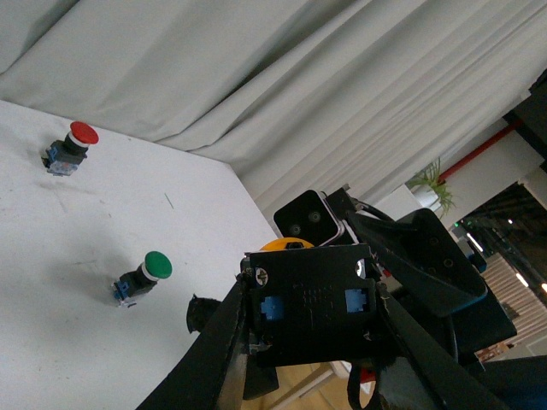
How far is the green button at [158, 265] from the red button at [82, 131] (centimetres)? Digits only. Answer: 21.0
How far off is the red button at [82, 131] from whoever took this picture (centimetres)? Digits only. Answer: 45.0
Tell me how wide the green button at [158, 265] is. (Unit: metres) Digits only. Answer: 0.037
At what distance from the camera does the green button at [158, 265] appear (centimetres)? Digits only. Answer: 41.0
